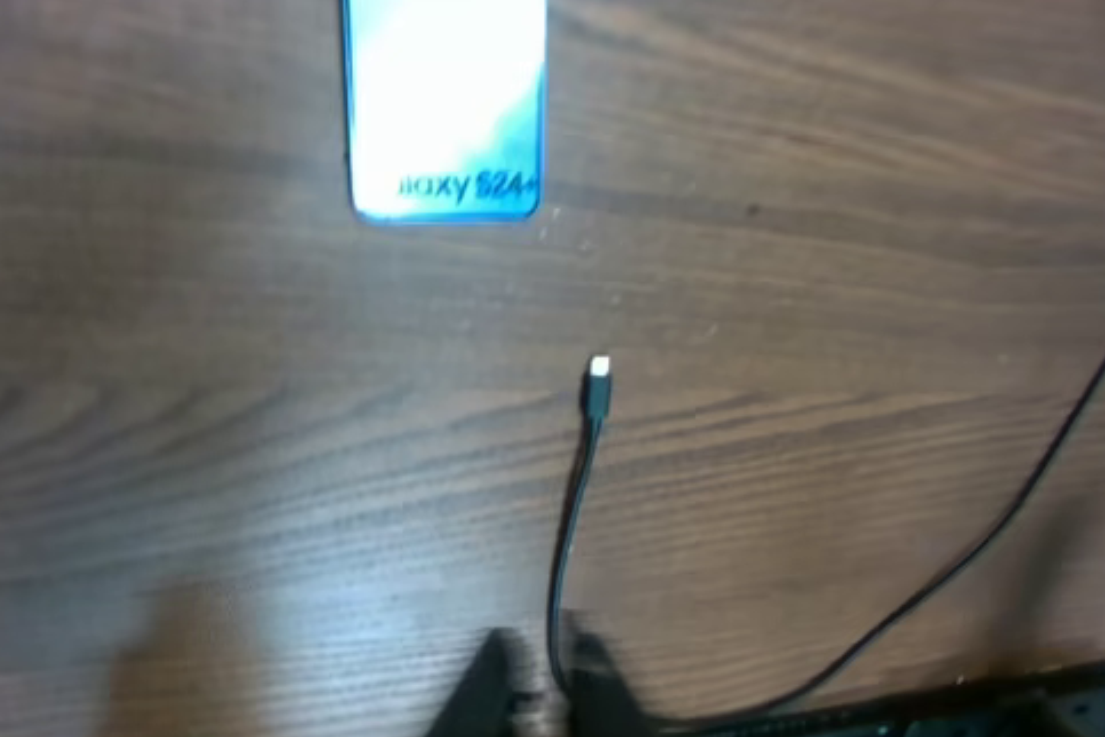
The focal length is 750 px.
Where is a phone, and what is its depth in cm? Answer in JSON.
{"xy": [444, 44], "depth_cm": 27.6}
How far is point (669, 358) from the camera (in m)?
0.354
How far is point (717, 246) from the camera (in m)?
0.344
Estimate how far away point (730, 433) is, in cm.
37.9
